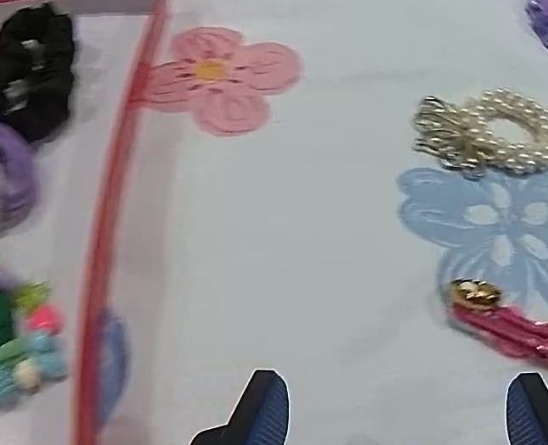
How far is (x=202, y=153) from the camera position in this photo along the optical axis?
0.233m

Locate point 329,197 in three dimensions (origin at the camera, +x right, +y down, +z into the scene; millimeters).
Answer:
(24, -11, 227)

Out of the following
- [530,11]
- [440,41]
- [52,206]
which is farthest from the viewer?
[530,11]

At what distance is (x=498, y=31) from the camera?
1.055 feet

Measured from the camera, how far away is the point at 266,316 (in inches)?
7.61

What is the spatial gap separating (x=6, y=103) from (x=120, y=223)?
0.294 feet

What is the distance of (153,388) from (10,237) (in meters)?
0.090

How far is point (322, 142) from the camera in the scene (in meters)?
0.243

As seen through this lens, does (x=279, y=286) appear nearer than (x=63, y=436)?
No

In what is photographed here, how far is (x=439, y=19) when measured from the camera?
0.311 m

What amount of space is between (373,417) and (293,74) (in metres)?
0.175

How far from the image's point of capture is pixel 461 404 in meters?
0.178

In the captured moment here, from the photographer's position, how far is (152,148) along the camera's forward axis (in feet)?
0.758

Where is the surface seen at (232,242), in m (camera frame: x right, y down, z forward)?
(-0.017, 0.008, 0.210)

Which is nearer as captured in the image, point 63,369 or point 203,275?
point 63,369

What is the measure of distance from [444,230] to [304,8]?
0.161m

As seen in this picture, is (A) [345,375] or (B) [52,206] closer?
(A) [345,375]

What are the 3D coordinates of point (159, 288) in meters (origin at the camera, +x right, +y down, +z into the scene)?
(-0.044, 0.024, 0.195)

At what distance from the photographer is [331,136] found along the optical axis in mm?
246

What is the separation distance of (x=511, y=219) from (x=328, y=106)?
0.349 ft

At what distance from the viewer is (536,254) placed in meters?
0.223

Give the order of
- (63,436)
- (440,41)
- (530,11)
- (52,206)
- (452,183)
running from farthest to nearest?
(530,11)
(440,41)
(452,183)
(52,206)
(63,436)

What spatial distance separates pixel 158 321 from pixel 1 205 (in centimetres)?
8.2
